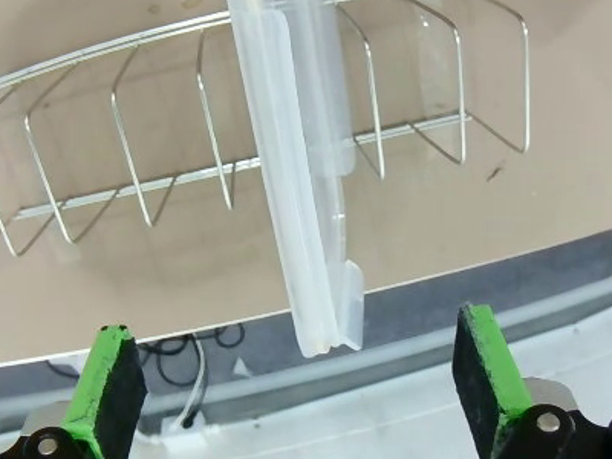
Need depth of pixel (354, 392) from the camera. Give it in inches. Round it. 66
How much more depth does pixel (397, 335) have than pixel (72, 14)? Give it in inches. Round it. 54
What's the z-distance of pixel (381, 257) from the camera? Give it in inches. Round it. 15
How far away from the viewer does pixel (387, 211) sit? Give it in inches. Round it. 14
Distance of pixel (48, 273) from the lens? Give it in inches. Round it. 14
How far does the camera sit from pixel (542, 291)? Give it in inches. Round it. 62
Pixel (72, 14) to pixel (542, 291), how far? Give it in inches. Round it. 62
